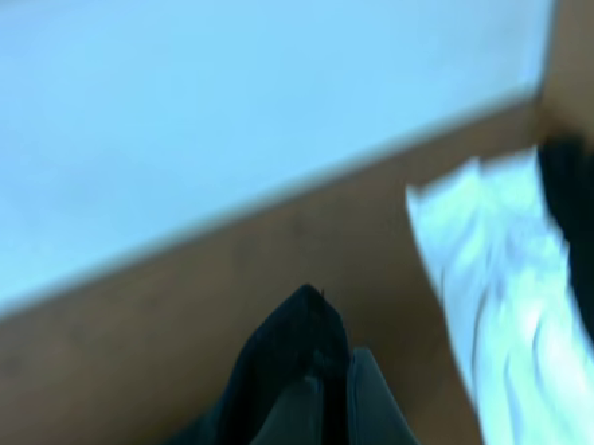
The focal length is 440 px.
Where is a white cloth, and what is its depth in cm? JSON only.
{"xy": [487, 231], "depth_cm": 53.5}
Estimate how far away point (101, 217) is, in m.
0.578
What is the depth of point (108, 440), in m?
0.474
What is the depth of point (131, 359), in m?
0.533
